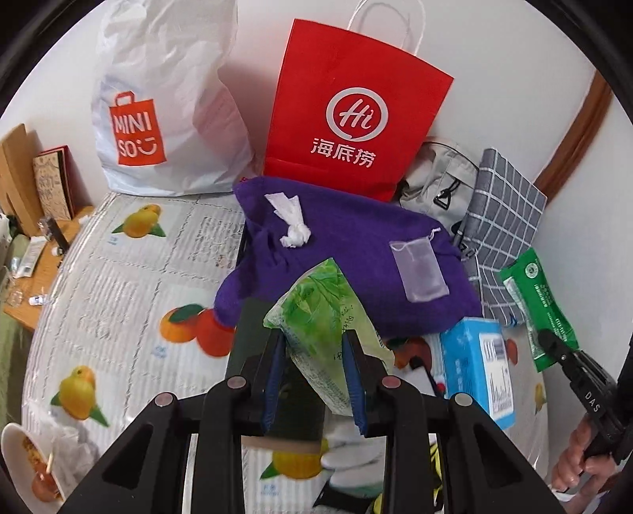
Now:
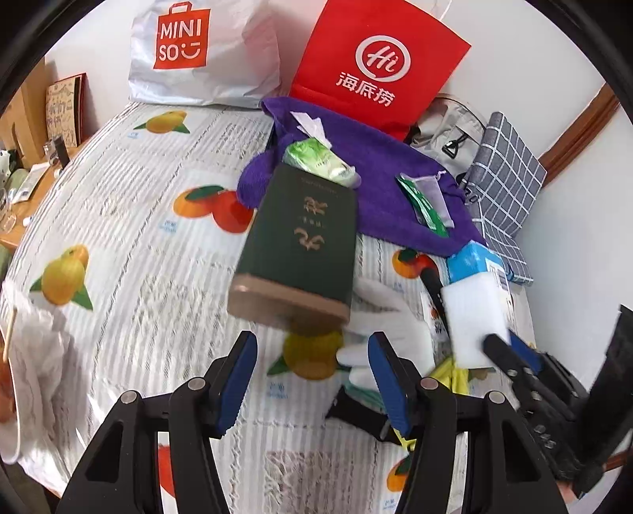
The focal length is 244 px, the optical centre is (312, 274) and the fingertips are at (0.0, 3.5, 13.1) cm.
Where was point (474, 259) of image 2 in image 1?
[467, 338]
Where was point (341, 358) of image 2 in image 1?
[325, 461]
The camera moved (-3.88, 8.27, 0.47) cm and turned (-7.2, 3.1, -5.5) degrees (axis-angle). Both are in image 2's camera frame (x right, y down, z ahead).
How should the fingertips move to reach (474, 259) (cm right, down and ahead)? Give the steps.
Match in image 1: (467, 338)
Lens distortion: too large to triangulate
Depth ~ 26.1 cm
Right of the camera ~ 20.7 cm
Down from the camera ~ -2.0 cm
Offset = (right, down, depth) - fingertips = (20.7, -2.0, 26.1) - (0.0, 3.5, 13.1) = (20.7, -5.5, 13.0) cm
Between the fingers? no
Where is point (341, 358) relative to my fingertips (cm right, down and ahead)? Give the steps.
Match in image 1: (325, 461)
Lens distortion: too large to triangulate
Depth ~ 19.5 cm
Right of the camera ~ 2.4 cm
Down from the camera ~ 7.1 cm
Offset = (right, down, depth) - fingertips = (2.4, 7.1, 19.5) - (0.0, 3.5, 13.1) = (2.4, 3.6, 6.4) cm
Between the fingers? no
